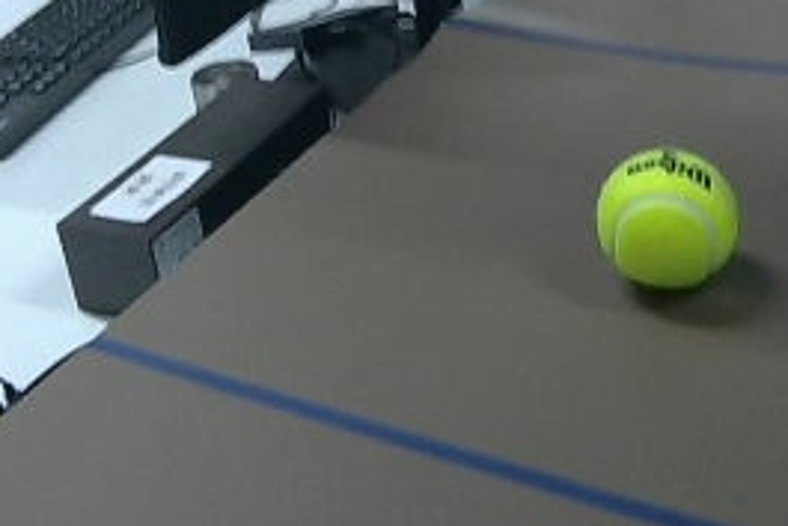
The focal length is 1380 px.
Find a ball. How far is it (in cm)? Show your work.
Pixel: (664, 203)
Edge pixels: (599, 218), (738, 218)
Span in the image = 738 - 599 = 139 px
Real span ≈ 6.6 cm
Distance from the camera = focal length * real span / span in the image = 1380 * 6.6 / 139 = 65.5 cm
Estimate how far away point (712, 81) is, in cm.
87.7
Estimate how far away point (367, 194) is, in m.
0.815
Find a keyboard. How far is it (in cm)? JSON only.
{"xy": [63, 43], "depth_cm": 132.1}
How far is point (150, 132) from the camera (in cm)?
115.8
